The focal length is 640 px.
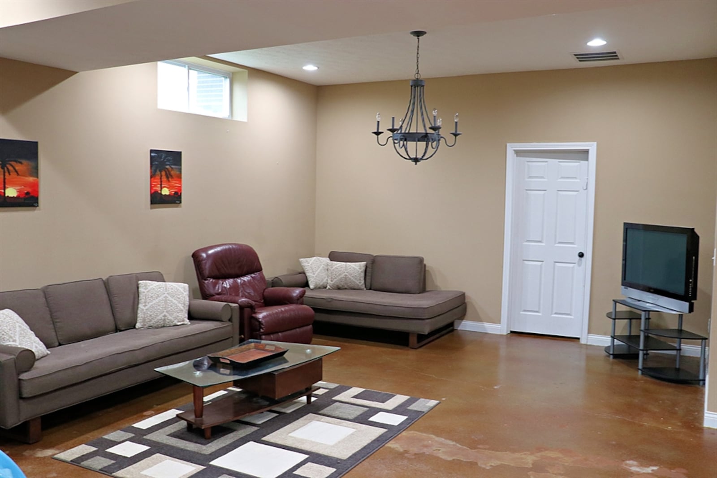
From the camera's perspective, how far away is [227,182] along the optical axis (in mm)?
6258

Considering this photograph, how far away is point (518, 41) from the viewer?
17.0 ft

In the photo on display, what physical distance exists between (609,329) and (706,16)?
3076mm

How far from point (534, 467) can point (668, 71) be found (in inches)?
165

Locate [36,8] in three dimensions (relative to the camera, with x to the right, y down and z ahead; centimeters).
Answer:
(-173, -124, 342)

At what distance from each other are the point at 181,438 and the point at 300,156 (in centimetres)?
420

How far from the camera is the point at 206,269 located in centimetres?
572

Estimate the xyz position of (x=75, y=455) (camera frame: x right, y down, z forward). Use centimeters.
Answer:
(-154, 118, 348)

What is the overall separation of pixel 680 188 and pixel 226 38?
440 cm

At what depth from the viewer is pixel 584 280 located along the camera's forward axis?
21.0 ft

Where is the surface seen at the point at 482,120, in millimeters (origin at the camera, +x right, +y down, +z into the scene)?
(1315, -1249, 6730)

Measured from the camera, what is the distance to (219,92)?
6.31 metres

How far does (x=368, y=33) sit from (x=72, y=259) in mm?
2881

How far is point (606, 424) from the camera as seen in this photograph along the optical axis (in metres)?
4.12

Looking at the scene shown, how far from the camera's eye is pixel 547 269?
6.62 meters

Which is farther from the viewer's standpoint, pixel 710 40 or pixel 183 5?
pixel 710 40

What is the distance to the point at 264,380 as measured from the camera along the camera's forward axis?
4.06m

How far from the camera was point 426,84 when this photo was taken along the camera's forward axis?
6.99 metres

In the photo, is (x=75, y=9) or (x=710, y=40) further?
(x=710, y=40)

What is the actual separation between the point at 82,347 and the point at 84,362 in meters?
0.32

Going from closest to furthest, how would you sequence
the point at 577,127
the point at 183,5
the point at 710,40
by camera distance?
the point at 183,5 → the point at 710,40 → the point at 577,127

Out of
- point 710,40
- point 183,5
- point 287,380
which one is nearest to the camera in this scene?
point 183,5

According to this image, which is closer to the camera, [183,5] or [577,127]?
[183,5]
